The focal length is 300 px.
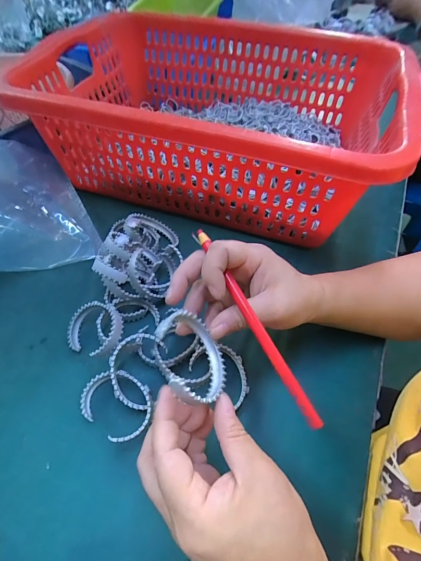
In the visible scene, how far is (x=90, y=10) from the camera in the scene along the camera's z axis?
2.889 ft

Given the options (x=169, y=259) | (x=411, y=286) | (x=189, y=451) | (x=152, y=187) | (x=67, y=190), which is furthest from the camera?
(x=67, y=190)

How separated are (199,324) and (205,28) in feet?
1.57

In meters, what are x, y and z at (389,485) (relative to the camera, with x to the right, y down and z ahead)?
(0.118, 0.135, 0.197)

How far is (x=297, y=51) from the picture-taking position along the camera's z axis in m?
0.43

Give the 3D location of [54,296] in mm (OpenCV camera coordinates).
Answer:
(-181, 18, 344)

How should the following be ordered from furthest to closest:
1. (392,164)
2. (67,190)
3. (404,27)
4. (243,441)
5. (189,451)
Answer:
1. (404,27)
2. (67,190)
3. (392,164)
4. (189,451)
5. (243,441)

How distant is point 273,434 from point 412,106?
0.34 meters

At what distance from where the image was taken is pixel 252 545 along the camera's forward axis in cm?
14.7

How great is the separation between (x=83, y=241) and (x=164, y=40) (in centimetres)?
37.6

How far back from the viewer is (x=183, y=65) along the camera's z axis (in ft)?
1.70

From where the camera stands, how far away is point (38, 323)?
0.32 m

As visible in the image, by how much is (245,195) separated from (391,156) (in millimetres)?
144

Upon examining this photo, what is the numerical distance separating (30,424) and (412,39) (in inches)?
36.65

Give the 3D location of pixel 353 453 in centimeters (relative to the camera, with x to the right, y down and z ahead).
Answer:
(12.2, 14.9, 25.7)

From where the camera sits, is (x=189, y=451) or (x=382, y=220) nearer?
(x=189, y=451)

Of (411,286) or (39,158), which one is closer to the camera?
(411,286)

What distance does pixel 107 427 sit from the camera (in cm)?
26.2

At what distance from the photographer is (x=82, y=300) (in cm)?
33.3

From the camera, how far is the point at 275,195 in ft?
1.08

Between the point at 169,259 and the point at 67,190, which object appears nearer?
the point at 169,259

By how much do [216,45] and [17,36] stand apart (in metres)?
0.42

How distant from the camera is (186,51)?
0.50 m
